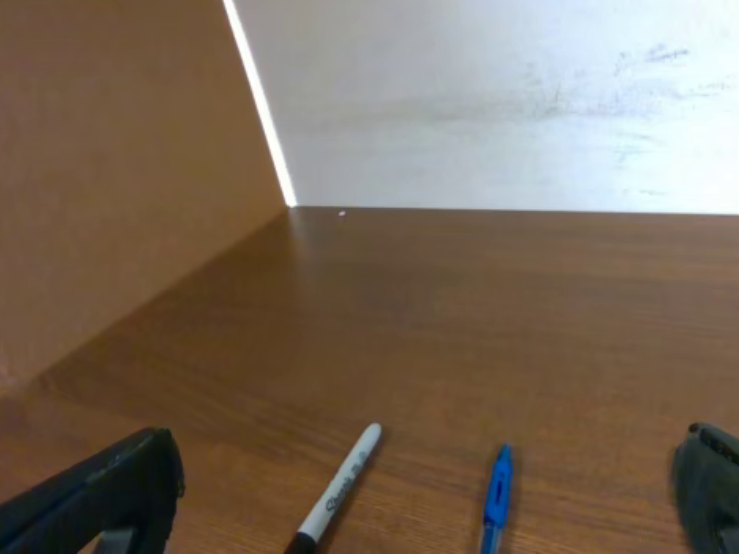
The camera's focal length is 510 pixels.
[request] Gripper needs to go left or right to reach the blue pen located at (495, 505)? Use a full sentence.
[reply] In the photo, the blue pen located at (495, 505) is found to the right of the gripper.
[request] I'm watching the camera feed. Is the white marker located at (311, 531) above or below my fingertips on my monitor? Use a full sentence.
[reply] In the camera image, the white marker located at (311, 531) is below the fingertips.
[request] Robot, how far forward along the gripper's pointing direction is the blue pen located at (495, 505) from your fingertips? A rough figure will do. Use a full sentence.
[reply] The gripper's remaining advance to be level with the blue pen located at (495, 505) is 12cm.
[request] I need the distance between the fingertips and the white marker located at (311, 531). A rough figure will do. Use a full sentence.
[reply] The white marker located at (311, 531) is located 22cm from the end effector's fingertips.
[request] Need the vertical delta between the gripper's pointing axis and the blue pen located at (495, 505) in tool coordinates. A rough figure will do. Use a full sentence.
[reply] In tool coordinates, the vertical delta from the gripper's pointing axis to the blue pen located at (495, 505) is 16cm down.
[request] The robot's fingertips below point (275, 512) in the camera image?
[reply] No.
